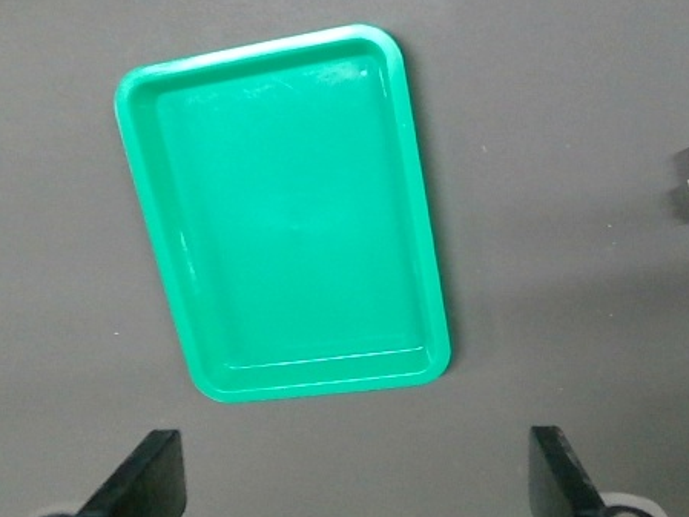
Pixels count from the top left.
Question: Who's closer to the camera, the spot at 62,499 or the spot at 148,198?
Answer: The spot at 148,198

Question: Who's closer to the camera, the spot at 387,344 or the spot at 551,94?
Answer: The spot at 551,94

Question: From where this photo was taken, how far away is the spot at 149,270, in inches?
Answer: 24.4 in

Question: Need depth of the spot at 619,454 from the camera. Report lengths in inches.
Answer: 22.7 in

